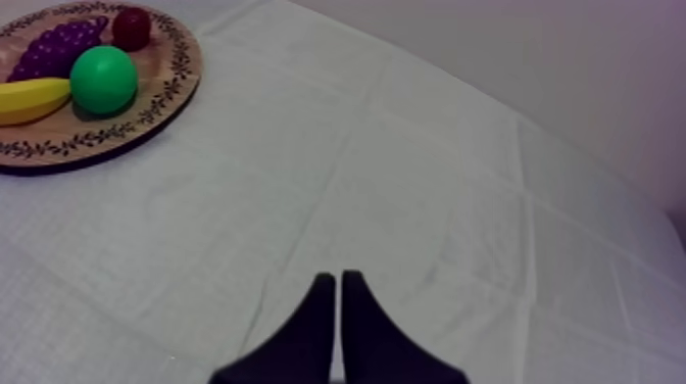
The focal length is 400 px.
viewer distance to the spot at pixel (126, 56) ... 33.9 cm
depth of the spot at pixel (493, 327) ... 29.5 cm
range to the spot at pixel (147, 37) ... 43.1 cm
sensor-to-spot at pixel (23, 327) distance ... 20.1 cm
